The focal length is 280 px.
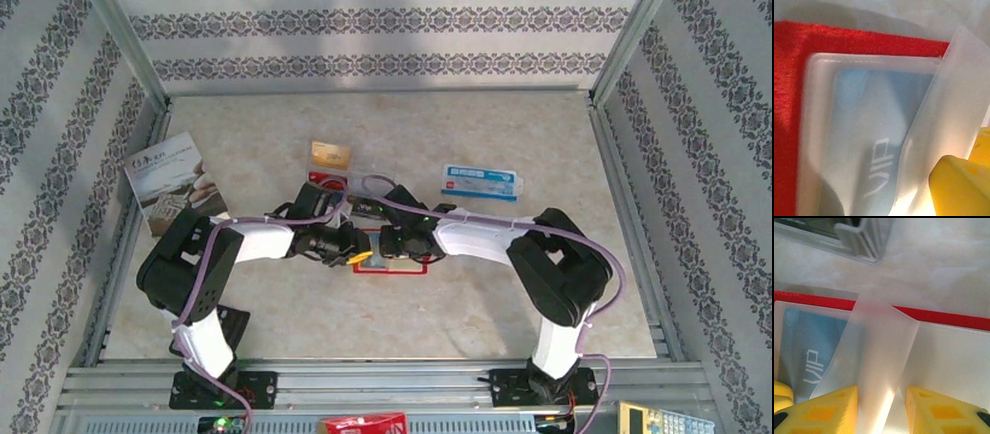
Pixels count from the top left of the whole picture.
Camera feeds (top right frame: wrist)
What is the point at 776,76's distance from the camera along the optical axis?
0.202 feet

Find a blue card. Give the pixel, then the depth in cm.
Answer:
(864,125), 8.8 cm

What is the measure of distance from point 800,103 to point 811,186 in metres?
0.02

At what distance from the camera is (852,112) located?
8.3 cm

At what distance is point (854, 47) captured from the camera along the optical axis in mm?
76

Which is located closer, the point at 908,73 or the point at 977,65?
the point at 908,73

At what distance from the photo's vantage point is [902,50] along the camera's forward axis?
3.64 inches

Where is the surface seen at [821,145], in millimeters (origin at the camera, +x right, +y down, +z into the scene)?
(-16, 10, 76)

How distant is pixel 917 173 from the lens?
0.385 ft

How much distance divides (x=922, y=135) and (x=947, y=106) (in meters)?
0.02

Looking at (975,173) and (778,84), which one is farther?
(975,173)

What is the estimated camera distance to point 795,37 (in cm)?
6.2

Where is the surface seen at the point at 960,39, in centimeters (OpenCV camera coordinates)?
(3.4, -2.9, 12.6)

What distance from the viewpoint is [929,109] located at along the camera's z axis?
11.3 cm

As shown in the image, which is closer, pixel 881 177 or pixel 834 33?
pixel 834 33

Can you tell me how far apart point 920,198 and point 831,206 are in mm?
54

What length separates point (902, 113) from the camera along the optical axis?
10.2cm

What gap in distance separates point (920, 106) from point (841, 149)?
4.0 centimetres
